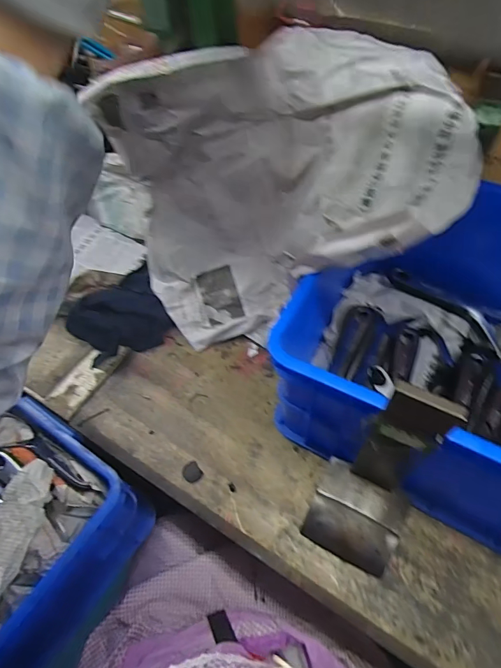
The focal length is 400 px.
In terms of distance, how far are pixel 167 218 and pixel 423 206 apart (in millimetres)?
356

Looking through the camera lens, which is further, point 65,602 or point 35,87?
point 65,602

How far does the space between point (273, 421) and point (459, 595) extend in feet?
0.915

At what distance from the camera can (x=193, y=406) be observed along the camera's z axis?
571 millimetres

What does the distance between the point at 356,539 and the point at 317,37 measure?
59.6 centimetres

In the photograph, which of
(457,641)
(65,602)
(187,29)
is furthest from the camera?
(65,602)

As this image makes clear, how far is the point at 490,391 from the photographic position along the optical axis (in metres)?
0.522

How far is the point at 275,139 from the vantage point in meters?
0.541

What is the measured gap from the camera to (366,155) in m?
0.465

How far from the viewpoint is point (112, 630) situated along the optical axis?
549 millimetres

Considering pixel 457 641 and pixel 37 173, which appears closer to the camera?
pixel 37 173

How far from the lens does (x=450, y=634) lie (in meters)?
0.414

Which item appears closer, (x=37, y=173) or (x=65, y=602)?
(x=37, y=173)

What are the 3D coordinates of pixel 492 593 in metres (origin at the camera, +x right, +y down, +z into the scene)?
(0.259, 0.279, 0.431)

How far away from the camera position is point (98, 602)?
590mm

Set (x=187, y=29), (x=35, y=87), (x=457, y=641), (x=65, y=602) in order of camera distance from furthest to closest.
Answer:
(x=65, y=602), (x=187, y=29), (x=457, y=641), (x=35, y=87)

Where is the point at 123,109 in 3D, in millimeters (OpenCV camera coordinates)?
(-149, -264, 473)

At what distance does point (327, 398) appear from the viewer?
391mm

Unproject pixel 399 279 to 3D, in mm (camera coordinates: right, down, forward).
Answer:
(228, -83, 613)

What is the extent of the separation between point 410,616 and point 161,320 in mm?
490

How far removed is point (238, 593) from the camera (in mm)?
599

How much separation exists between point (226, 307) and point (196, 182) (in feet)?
0.620

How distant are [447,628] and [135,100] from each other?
66.2 cm
